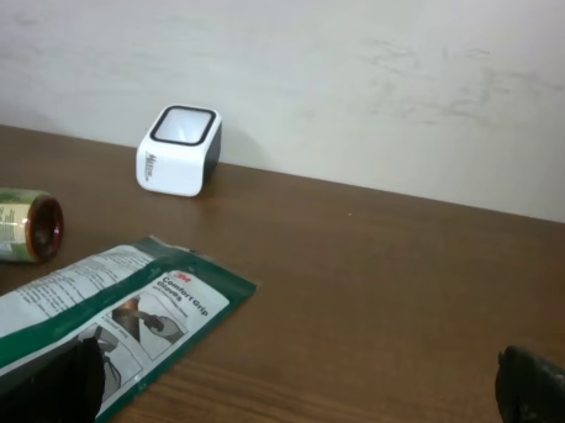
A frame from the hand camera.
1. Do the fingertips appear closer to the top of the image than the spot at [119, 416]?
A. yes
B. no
A.
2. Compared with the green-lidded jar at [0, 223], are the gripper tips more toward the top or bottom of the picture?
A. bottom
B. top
A.
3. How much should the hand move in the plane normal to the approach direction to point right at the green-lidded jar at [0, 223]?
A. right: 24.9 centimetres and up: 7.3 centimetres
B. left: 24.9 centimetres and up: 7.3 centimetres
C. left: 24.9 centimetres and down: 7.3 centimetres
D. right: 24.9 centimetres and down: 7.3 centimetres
C.
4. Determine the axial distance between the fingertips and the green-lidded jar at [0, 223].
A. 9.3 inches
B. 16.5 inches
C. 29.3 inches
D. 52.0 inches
A.
